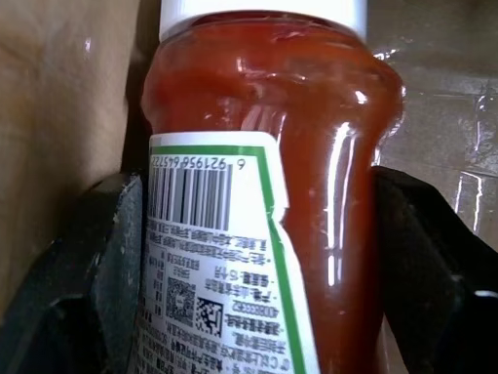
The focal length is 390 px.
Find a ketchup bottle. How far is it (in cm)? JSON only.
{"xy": [264, 153], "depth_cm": 7.2}
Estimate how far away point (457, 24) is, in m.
0.11
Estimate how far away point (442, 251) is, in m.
0.06
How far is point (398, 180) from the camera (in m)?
0.08
